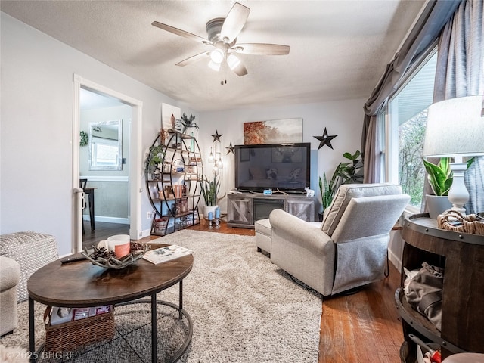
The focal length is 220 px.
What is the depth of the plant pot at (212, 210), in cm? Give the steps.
Edge pixels: (203, 206), (218, 206)
Real size ≈ 28.9 cm
Size in pixels = 218 - 203 = 15 px
Distance = focal length × real size / size in pixels = 220 × 28.9 / 15 = 423.9 cm
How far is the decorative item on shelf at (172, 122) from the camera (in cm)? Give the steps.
Edge pixels: (172, 113), (174, 131)
Real size ≈ 31.3 cm
Size in pixels = √((174 - 172)² + (131 - 113)²) = 18 px
Distance = focal length × real size / size in pixels = 220 × 31.3 / 18 = 382.6 cm
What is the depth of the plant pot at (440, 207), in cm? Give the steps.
Edge pixels: (425, 206), (452, 206)
Real size ≈ 13.8 cm
Size in pixels = 452 - 425 = 27 px
Distance = focal length × real size / size in pixels = 220 × 13.8 / 27 = 112.4 cm
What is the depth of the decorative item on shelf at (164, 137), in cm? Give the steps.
Edge pixels: (164, 129), (164, 145)
Real size ≈ 27.8 cm
Size in pixels = 145 - 129 = 16 px
Distance = focal length × real size / size in pixels = 220 × 27.8 / 16 = 382.2 cm
